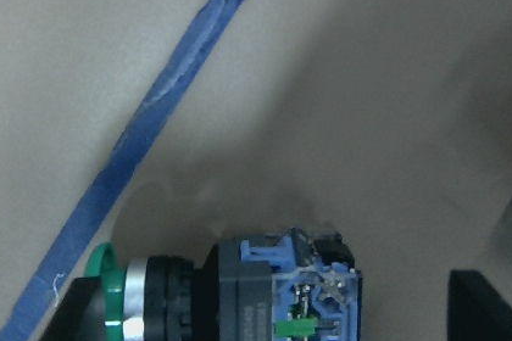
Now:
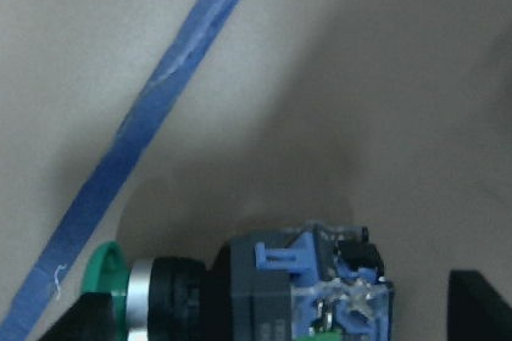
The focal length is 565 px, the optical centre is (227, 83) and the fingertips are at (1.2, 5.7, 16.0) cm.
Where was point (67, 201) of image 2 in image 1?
[66, 213]
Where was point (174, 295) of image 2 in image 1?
[167, 284]
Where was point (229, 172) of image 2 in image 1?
[217, 184]
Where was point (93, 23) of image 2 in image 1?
[93, 50]
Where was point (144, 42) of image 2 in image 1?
[139, 66]
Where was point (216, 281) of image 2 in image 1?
[206, 274]
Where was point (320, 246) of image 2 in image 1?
[298, 245]
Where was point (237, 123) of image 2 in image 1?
[224, 140]
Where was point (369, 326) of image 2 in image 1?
[341, 312]
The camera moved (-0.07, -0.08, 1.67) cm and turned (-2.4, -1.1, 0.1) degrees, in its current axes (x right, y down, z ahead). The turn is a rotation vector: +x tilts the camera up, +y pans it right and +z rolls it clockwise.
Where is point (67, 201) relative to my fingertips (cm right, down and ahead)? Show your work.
Match in image 1: (66, 213)
Lens distortion: small
Corrected for the turn = (66, 213) rotated by (2.4, 1.1, -0.1) degrees = (79, 188)
Parallax in y = 188 - 201 = -13 px
Pixels from centre = 188 - 83 = 105 px
Depth = (focal length * move down - pixels from centre * move ahead) / parallax = (565 * (-0.08) - 105 * 1.67) / (-13) = (-45.2 - 175.35) / (-13) = -220.55 / (-13) = 17.0 cm
Right of the camera = (x - centre x) * depth / focal length = (67 - 227) * 17.0 / 565 = -4.8 cm
Down from the camera = (y - centre y) * depth / focal length = (201 - 83) * 17.0 / 565 = 3.6 cm
Offset = (right, down, depth) - fingertips = (-4.8, 3.6, 17.0) - (1.2, 5.7, 16.0) = (-6.0, -2.1, 1.0) cm
Between the fingers? no
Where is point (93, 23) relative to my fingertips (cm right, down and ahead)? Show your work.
Match in image 1: (93, 50)
Lens distortion: small
Corrected for the turn = (93, 50) rotated by (2.4, 1.1, -0.1) degrees = (104, 27)
Parallax in x = 104 - 93 = 11 px
Pixels from centre = 104 - 227 = -123 px
Depth = (focal length * move right - pixels from centre * move ahead) / parallax = (565 * (-0.07) - (-123) * 1.67) / 11 = (-39.55 - (-205.41)) / 11 = 165.86 / 11 = 15.1 cm
Right of the camera = (x - centre x) * depth / focal length = (93 - 227) * 15.1 / 565 = -3.6 cm
Down from the camera = (y - centre y) * depth / focal length = (23 - 83) * 15.1 / 565 = -1.6 cm
Offset = (right, down, depth) - fingertips = (-3.6, -1.6, 15.1) - (1.2, 5.7, 16.0) = (-4.8, -7.3, -0.9) cm
Between the fingers? no
